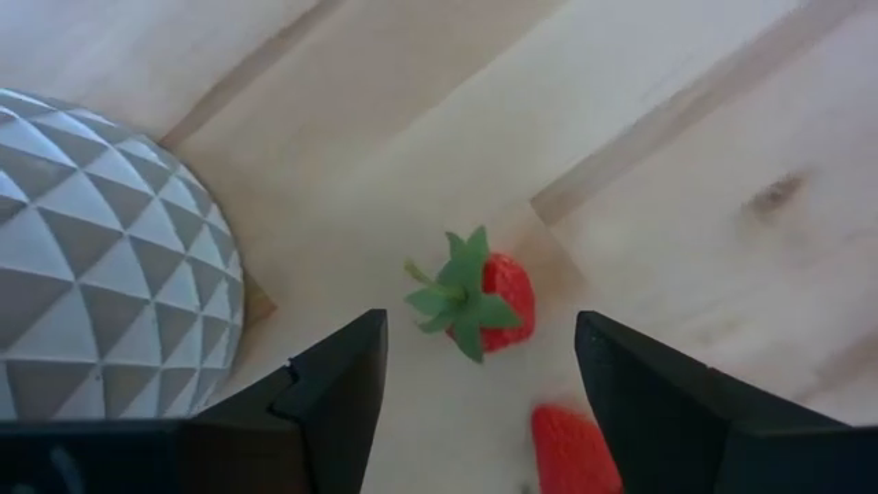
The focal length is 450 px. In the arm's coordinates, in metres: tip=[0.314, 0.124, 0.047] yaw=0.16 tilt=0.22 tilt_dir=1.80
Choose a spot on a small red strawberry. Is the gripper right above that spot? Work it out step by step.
Small red strawberry: pixel (480, 305)
Spot straight below the gripper: (476, 294)
Gap right in the image ~ 0.001 m
Gap up in the image ~ -0.003 m
Image right, in the arm's axes = (cos(yaw), sin(yaw)) = (cos(0.16), sin(0.16)) = (0.987, 0.159)
Image up, in the arm's axes = (-sin(yaw), cos(yaw)) = (-0.159, 0.987)
Move = gap right * image right + gap up * image up = 0.001 * (0.987, 0.159) + (-0.003) * (-0.159, 0.987) = (0.001, -0.003) m
New position = tip + move = (0.314, 0.124) + (0.001, -0.003) = (0.315, 0.121) m
Distance to move = sqrt(0.001**2 + (-0.003)**2) = 0.003 m
Lined up (within 0.02 m)? 0.003 < 0.02, so yes
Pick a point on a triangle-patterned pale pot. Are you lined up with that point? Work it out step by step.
Triangle-patterned pale pot: pixel (103, 261)
Spot straight below the gripper: (476, 294)
Gap right in the image ~ -0.094 m
Gap up in the image ~ 0.017 m
Image right, in the arm's axes = (cos(yaw), sin(yaw)) = (cos(0.16), sin(0.16)) = (0.987, 0.159)
Image up, in the arm's axes = (-sin(yaw), cos(yaw)) = (-0.159, 0.987)
Move = gap right * image right + gap up * image up = -0.094 * (0.987, 0.159) + 0.017 * (-0.159, 0.987) = (-0.095, 0.002) m
New position = tip + move = (0.314, 0.124) + (-0.095, 0.002) = (0.219, 0.126) m
Distance to move = sqrt((-0.095)**2 + 0.002**2) = 0.095 m
Lined up (within 0.02 m)? 0.095 >= 0.02, so no
